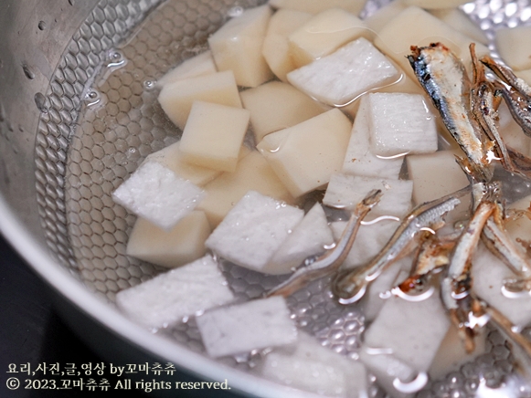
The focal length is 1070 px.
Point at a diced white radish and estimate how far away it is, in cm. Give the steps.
Position in the image: (175, 294)
Endpoints: (121, 310), (225, 279)
Size in pixels = √((225 - 121)² + (310 - 279)²) = 109 px
Real size ≈ 2.7 cm
Distance = focal length · real size / size in pixels = 1070 · 2.7 / 109 = 26.5 cm
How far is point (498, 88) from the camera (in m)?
0.29
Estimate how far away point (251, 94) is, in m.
0.31
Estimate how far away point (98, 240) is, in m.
0.28
